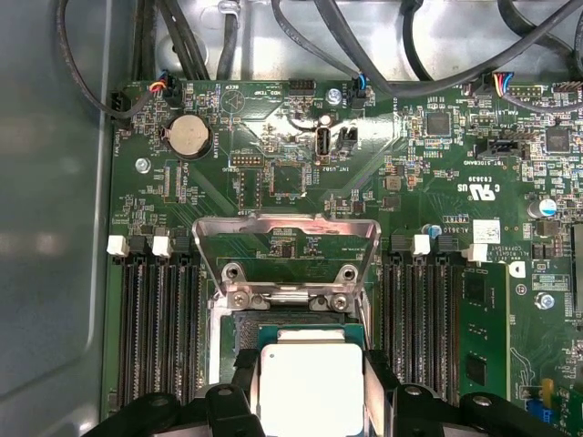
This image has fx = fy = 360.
**Next, the distance between point (400,158) and the point seen at (286,222).**
~0.064 metres

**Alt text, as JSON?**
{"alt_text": "A gripper holding a processor over a green motherboard in a metal case"}

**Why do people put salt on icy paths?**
Salt lowers the freezing point of water, which helps the ice melt.

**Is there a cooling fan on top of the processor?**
No, there's no fan on top of the processor.

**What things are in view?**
Circuit board, cables, coin battery, memory slots, metal bracket, processor, gripper

